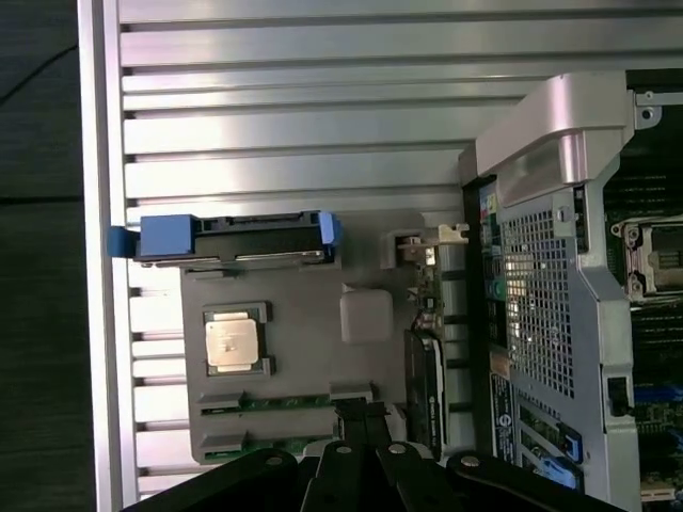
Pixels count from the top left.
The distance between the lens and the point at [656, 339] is 14.3 inches.
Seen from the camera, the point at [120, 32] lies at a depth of 15.0 inches.
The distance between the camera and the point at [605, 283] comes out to 8.6 inches.
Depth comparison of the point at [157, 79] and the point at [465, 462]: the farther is the point at [157, 79].
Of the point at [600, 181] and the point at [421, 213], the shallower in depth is the point at [600, 181].
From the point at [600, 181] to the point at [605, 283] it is 2.2 inches.
